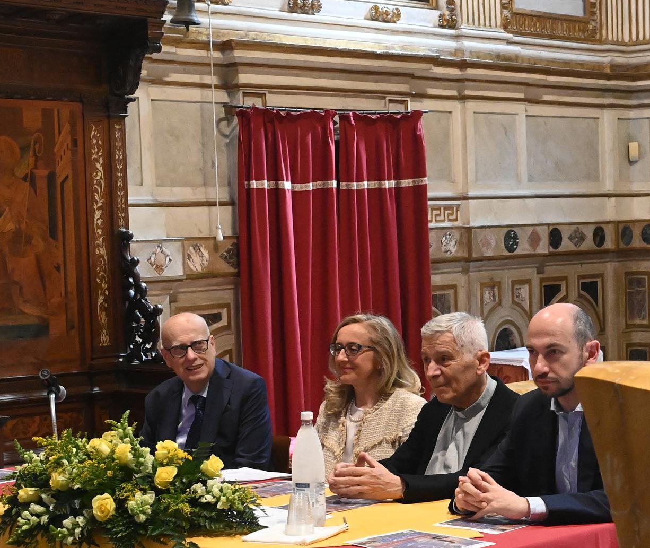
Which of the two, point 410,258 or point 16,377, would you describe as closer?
point 16,377

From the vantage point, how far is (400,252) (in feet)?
32.7

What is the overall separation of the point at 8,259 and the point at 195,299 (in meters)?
1.72

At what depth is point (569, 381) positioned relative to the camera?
389 cm

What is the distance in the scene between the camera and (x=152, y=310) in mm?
7733

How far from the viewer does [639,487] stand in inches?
56.6

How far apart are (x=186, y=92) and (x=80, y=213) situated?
1506 millimetres

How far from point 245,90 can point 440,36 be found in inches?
78.0

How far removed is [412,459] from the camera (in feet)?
15.0

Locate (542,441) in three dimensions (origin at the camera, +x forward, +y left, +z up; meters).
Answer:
(4.00, -0.64, -0.49)

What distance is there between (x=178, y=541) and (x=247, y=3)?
6229 millimetres

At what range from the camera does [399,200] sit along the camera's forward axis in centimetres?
994

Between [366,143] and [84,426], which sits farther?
[366,143]

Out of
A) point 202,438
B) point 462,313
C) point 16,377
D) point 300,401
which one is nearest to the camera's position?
point 462,313

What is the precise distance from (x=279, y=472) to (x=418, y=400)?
61cm

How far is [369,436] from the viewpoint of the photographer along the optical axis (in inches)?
194

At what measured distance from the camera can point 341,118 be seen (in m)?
9.62

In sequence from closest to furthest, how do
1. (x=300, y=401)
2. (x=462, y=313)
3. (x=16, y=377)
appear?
(x=462, y=313) → (x=16, y=377) → (x=300, y=401)

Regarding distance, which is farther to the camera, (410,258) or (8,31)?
(410,258)

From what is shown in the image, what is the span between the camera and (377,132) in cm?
980

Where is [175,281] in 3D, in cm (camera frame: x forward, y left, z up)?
(872, 94, -5)

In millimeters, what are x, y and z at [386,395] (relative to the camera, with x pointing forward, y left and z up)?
(4996, -224, -444)

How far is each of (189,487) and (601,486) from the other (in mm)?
1179
